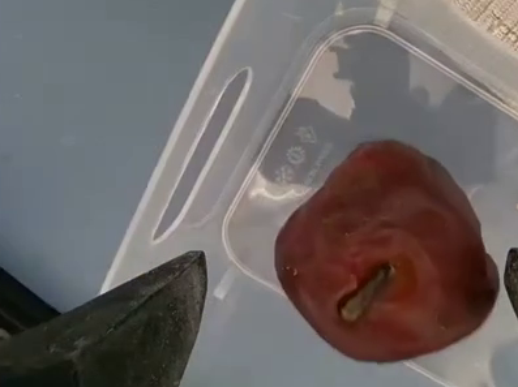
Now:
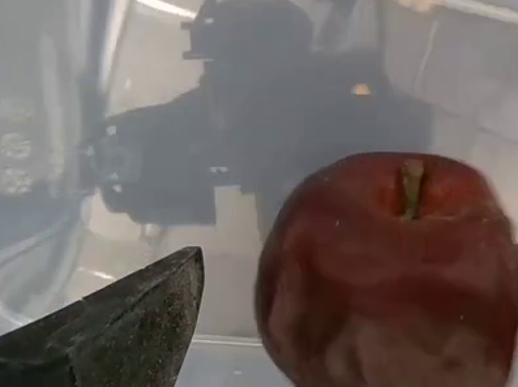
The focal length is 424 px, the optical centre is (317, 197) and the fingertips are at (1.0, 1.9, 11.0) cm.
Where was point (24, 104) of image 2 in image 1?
[312, 134]
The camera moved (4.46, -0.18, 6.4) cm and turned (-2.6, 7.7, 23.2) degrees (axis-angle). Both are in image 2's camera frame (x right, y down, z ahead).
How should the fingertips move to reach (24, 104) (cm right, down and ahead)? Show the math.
Match in image 1: (312, 134)
Lens distortion: small
With the camera's turn undone = (312, 134) rotated by (2.6, -7.7, -23.2) degrees = (227, 132)
Disparity in x = 227 - 24 = 203 px
Pixels from centre = 227 - 317 = -90 px
Depth = (focal length · move right - pixels from centre · move ahead) / disparity = (424 · 4.46 - (-90) · 6.4) / 203 = (1891.04 - (-576)) / 203 = 2467.04 / 203 = 12.2 cm
Right of the camera ≈ -8.6 cm
Down from the camera ≈ -2.7 cm
From the fingertips = (right, down, depth) - fingertips = (-8.6, -2.7, 12.2) - (1.0, 1.9, 11.0) = (-9.6, -4.6, 1.2) cm
Would the fingertips close on that exact spot? no
